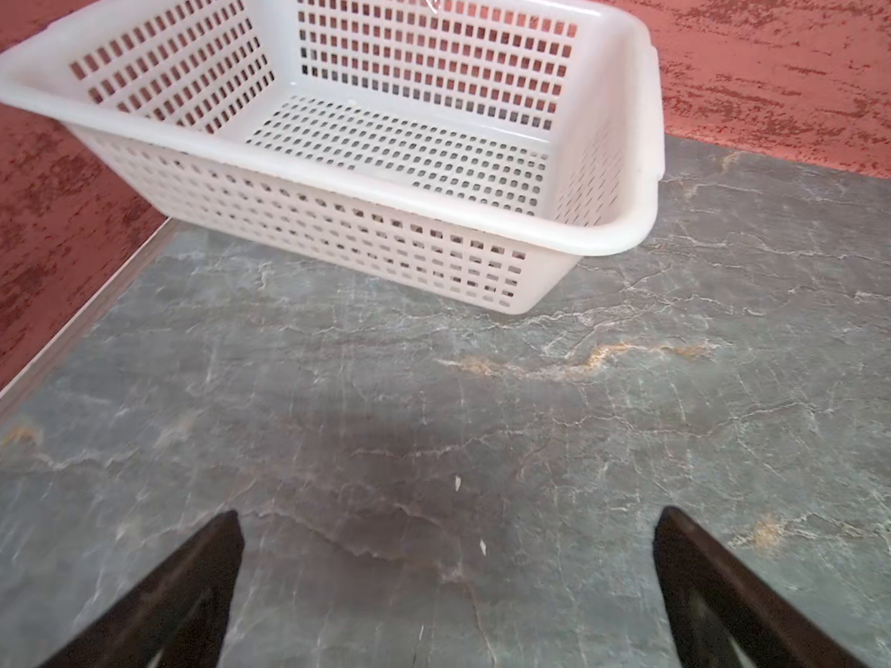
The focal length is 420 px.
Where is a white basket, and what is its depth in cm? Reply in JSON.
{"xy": [408, 123], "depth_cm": 39.6}
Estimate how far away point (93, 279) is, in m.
0.321
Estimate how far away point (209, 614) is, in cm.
8.3
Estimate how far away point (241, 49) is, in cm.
36.3
